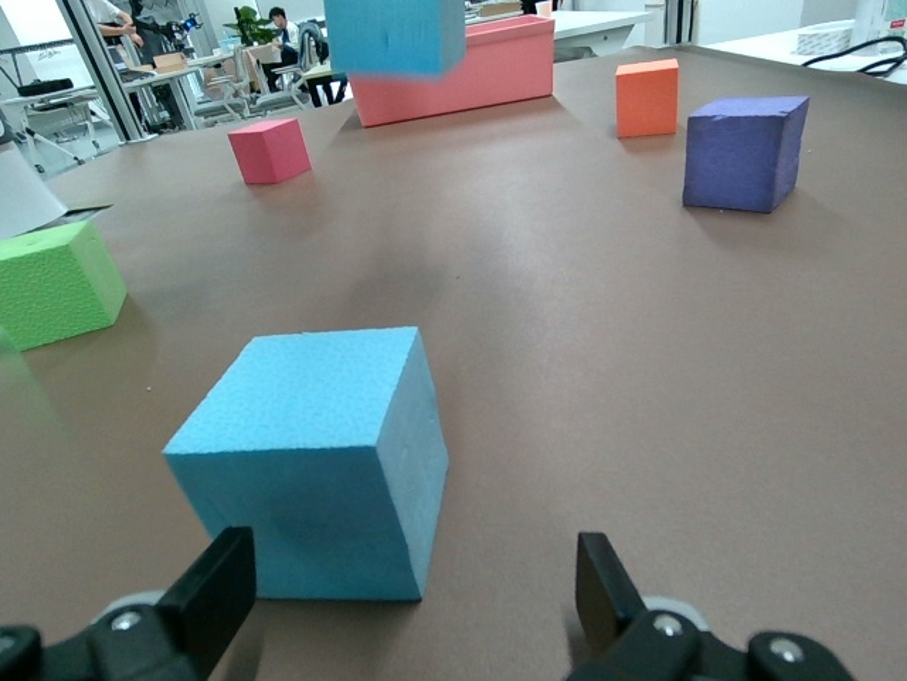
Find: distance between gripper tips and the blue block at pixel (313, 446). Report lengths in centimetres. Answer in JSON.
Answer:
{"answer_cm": 5.0}
